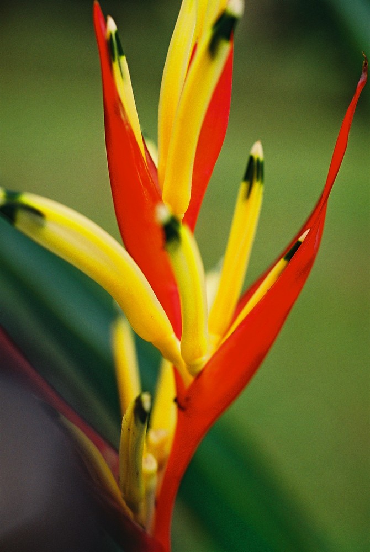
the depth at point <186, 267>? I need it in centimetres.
13.5 cm.
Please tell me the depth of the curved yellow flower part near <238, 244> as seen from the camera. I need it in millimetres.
158 mm.
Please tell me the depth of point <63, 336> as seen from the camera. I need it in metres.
0.190 m.
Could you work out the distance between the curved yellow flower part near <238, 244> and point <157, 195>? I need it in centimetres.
2.1 cm.
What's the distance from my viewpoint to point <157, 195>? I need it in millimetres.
145 mm.
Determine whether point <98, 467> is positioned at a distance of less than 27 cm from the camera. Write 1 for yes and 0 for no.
1
